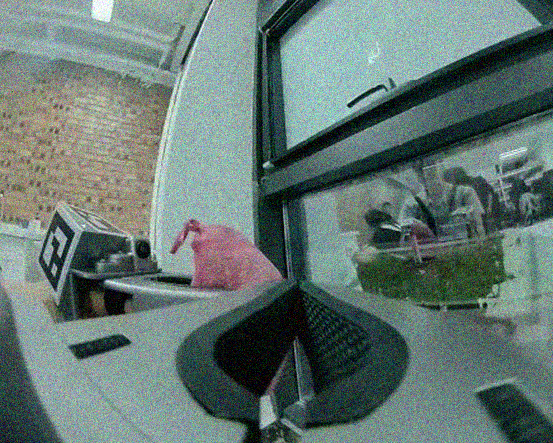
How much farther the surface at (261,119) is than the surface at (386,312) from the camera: 53.3 centimetres.
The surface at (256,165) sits 59.4 centimetres from the camera.
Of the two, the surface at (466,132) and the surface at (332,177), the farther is the surface at (332,177).
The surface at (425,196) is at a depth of 32.6 centimetres.
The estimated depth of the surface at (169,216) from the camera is 44.0 centimetres.
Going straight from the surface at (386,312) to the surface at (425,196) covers 37.9 centimetres.
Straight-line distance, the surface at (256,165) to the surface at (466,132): 54.4 centimetres.
